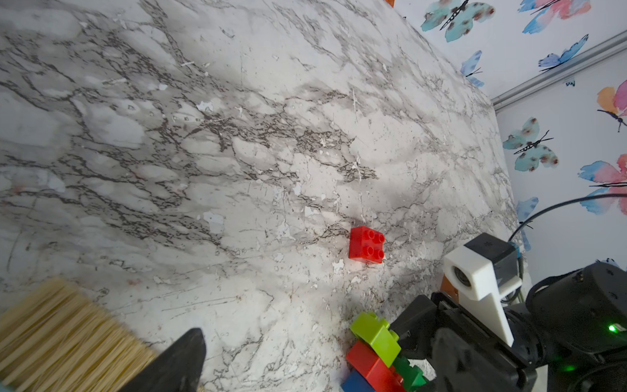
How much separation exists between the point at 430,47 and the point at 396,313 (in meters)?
0.516

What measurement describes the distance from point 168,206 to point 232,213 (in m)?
0.045

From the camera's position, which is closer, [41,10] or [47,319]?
[47,319]

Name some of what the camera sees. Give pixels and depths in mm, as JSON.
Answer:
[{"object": "loose red square brick", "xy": [366, 244], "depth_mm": 239}, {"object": "green brick", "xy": [410, 373], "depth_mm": 205}, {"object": "blue brick", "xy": [360, 391], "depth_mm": 195}]

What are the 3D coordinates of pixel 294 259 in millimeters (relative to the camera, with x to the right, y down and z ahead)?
(-17, 54, 212)

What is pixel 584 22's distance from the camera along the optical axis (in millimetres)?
525

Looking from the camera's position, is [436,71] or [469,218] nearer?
[469,218]

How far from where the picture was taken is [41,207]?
0.437 feet

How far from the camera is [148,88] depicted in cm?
17.8

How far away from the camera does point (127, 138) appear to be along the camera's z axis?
0.163m

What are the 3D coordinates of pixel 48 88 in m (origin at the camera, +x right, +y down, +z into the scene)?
(-0.160, -0.060, 0.147)

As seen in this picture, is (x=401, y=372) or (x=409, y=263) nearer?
(x=401, y=372)

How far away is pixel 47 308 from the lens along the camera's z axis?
0.119m

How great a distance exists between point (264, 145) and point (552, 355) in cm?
30.0

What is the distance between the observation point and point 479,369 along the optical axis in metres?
0.066

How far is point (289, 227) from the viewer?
0.216m

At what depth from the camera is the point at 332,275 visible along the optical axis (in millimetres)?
230

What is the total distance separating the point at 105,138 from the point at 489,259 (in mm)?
268
